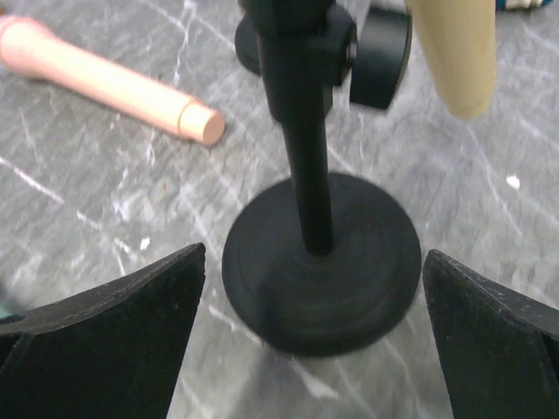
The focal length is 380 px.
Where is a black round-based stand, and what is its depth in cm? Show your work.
Position in the image: (320, 303)
Opposite edges: (224, 280), (420, 251)
Apparent size = √((420 − 224)² + (280 − 251)²) = 198 px
True size ≈ 11.2 cm
Depth = focal length × true size / apparent size = 380 × 11.2 / 198 = 21.5 cm
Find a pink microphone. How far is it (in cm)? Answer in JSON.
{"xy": [22, 43], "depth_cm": 30.2}
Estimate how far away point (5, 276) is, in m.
0.23
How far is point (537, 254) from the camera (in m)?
0.22
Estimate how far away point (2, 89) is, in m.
0.34
